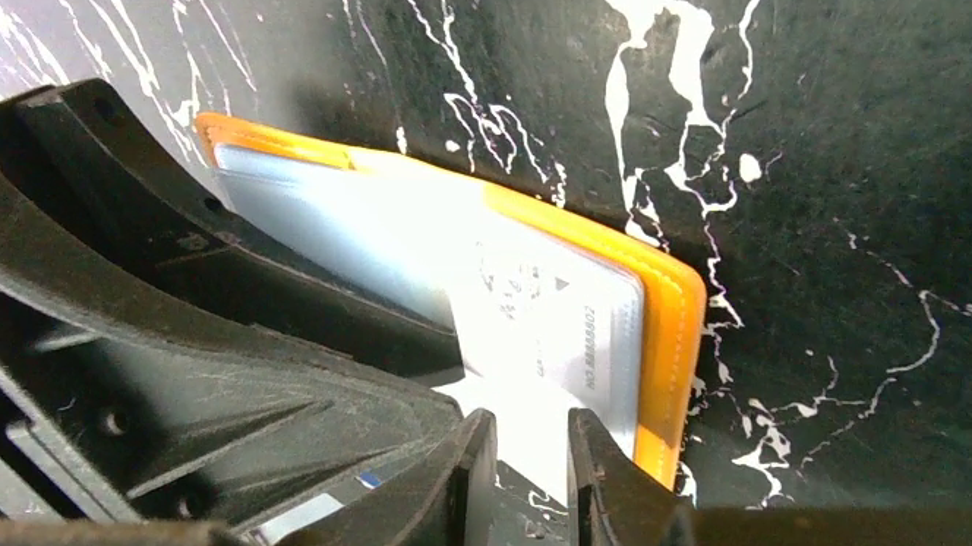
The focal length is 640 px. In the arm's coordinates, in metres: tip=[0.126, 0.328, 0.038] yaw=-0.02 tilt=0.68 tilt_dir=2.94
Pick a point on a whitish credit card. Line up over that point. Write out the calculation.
Whitish credit card: pixel (554, 319)
Spot straight below the gripper: (565, 385)
Gap right in the picture ≈ -0.003 m
Gap up in the picture ≈ 0.020 m
Picture right, in the arm's axes = (cos(yaw), sin(yaw)) = (cos(-0.02), sin(-0.02)) = (1.000, -0.020)
Picture up, in the arm's axes = (-sin(yaw), cos(yaw)) = (0.020, 1.000)
Move = gap right · picture right + gap up · picture up = -0.003 · (1.000, -0.020) + 0.020 · (0.020, 1.000) = (-0.003, 0.020) m
New position = tip + move = (0.126, 0.328) + (-0.003, 0.020) = (0.123, 0.348) m
Length of the move = √((-0.003)² + 0.020²) = 0.02022 m
Lined up already (within 0.02 m)? 0.02022 ≥ 0.02, so no
